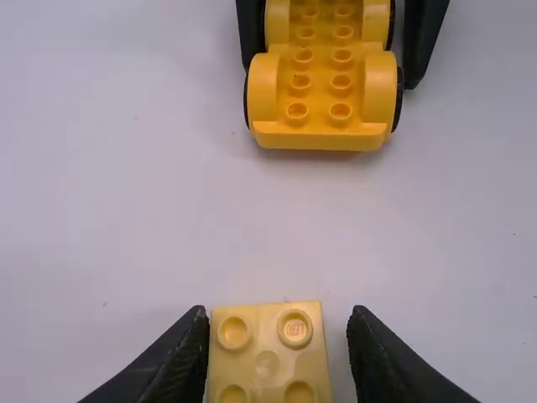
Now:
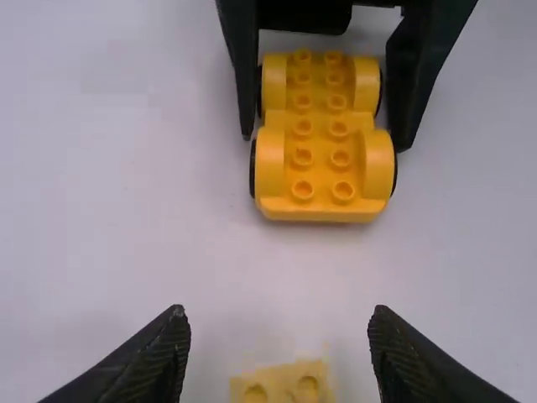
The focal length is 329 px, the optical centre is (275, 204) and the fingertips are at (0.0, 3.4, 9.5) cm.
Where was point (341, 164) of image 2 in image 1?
[341, 88]
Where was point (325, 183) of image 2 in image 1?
[322, 106]
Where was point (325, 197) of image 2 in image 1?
[321, 119]
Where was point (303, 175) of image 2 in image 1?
[299, 99]
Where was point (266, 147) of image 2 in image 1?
[258, 69]
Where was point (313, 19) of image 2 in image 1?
out of view
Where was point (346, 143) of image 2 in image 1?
[350, 70]
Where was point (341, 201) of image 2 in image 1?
[337, 123]
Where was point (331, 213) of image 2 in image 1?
[326, 136]
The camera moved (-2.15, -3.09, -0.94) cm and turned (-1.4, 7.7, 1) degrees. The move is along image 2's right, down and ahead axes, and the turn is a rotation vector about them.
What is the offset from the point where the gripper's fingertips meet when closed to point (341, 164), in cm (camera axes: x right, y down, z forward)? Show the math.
Same point in image 1: (341, 88)
Lens distortion: small
With the camera's turn undone = (341, 88) rotated by (1.4, -7.7, -1) degrees = (294, 80)
Parallax in y = 80 - 164 = -84 px
Pixels from centre = 80 - 204 = -124 px
Depth = (focal length * move down - pixels from centre * move ahead) / parallax = (329 * (-3.09) - (-124) * (-0.94)) / (-84) = (-1016.61 - 116.56) / (-84) = -1133.17 / (-84) = 13.5 cm
Right of the camera = (x - centre x) * depth / focal length = (341 - 275) * 13.5 / 329 = 2.7 cm
Down from the camera = (y - centre y) * depth / focal length = (164 - 204) * 13.5 / 329 = -1.6 cm
From the fingertips = (right, down, depth) - fingertips = (2.7, -1.6, 13.5) - (0.0, 3.4, 9.5) = (2.7, -5.0, 4.0) cm
Between the fingers? no
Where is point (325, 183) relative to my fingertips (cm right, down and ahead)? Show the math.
Same point in image 1: (322, 106)
Lens distortion: small
With the camera's turn undone = (322, 106) rotated by (1.4, -7.7, -1) degrees = (276, 98)
Parallax in y = 98 - 183 = -85 px
Pixels from centre = 98 - 204 = -106 px
Depth = (focal length * move down - pixels from centre * move ahead) / parallax = (329 * (-3.09) - (-106) * (-0.94)) / (-85) = (-1016.61 - 99.64) / (-85) = -1116.25 / (-85) = 13.1 cm
Right of the camera = (x - centre x) * depth / focal length = (325 - 275) * 13.1 / 329 = 2.0 cm
Down from the camera = (y - centre y) * depth / focal length = (183 - 204) * 13.1 / 329 = -0.8 cm
From the fingertips = (right, down, depth) - fingertips = (2.0, -0.8, 13.1) - (0.0, 3.4, 9.5) = (2.0, -4.2, 3.6) cm
Between the fingers? no
